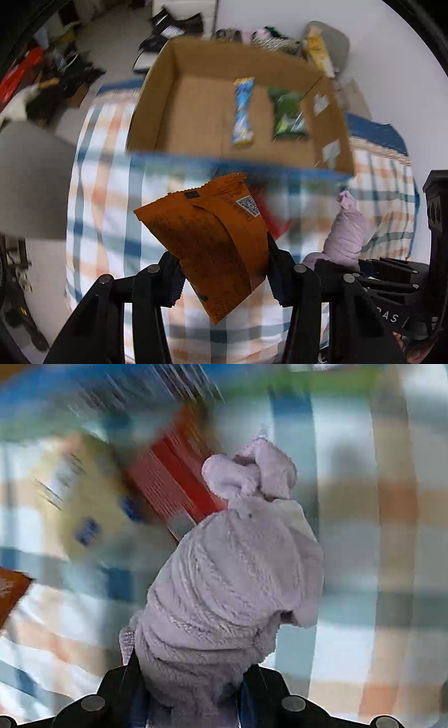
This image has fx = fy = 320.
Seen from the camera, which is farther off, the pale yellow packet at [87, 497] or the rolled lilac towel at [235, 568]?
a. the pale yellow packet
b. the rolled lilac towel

a

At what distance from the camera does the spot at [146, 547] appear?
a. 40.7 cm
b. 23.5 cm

b

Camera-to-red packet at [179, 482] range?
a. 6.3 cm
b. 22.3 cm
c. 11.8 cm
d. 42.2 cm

b

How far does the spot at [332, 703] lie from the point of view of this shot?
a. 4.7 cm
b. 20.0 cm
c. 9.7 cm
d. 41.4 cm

b

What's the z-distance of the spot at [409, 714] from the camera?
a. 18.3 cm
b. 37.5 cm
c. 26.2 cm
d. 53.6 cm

a

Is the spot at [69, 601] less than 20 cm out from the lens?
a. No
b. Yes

a

